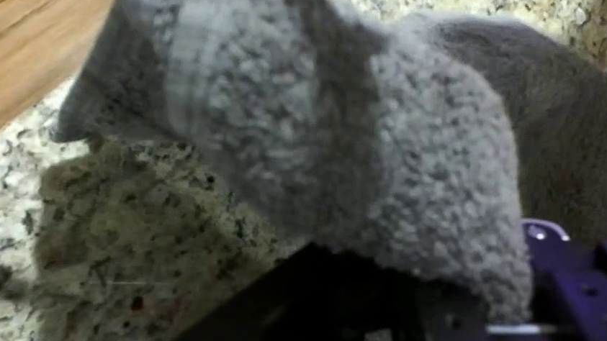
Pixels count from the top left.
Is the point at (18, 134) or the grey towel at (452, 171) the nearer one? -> the grey towel at (452, 171)
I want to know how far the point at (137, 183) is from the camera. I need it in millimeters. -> about 238 millimeters
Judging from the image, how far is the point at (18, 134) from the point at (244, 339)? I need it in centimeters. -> about 17.9 centimeters
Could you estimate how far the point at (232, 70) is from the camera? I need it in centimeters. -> about 10.1 centimeters
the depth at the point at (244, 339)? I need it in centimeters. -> about 9.3 centimeters
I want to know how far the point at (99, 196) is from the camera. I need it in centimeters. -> about 23.3 centimeters
